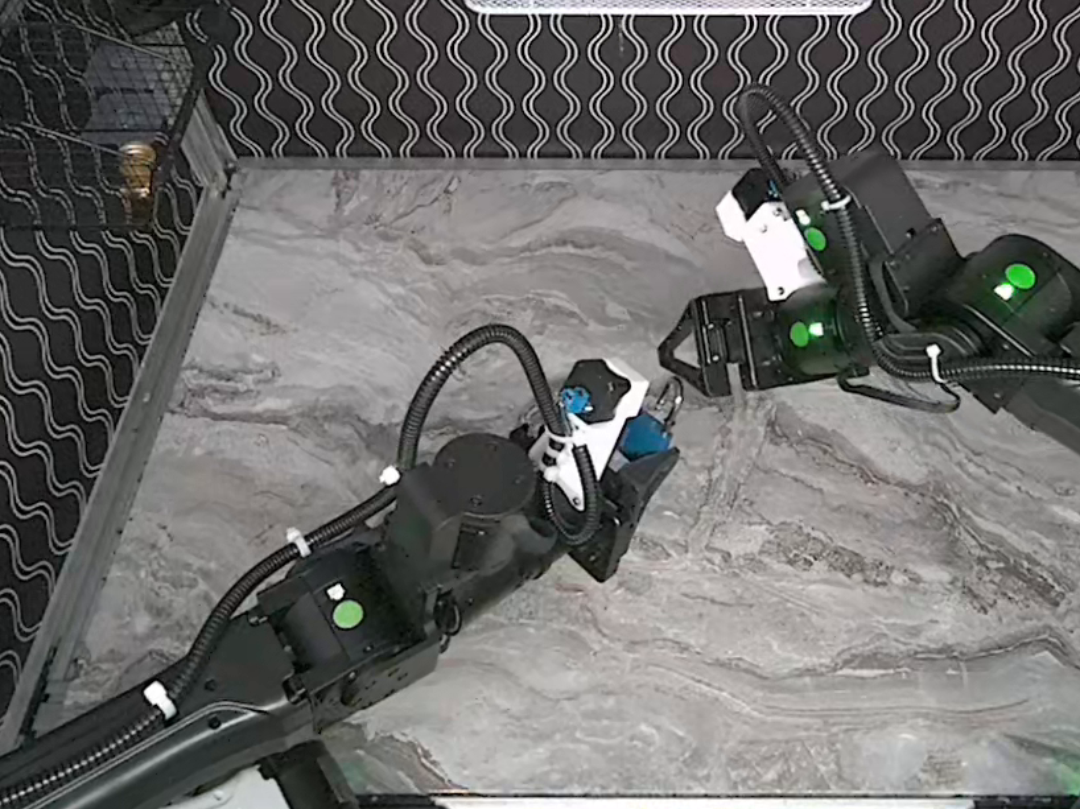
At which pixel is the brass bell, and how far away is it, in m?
(135, 157), 0.821 m
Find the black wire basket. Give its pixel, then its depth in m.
(60, 106), 0.942 m
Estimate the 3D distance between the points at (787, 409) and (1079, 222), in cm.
44.9
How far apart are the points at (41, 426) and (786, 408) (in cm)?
71.4
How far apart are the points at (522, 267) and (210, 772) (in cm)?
68.7
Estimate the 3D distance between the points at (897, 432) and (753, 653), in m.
0.274
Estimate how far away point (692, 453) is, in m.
0.978
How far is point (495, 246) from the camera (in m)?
1.152
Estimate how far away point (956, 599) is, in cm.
88.8
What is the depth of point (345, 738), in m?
0.816
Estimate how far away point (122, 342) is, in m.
1.057
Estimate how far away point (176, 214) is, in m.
1.184
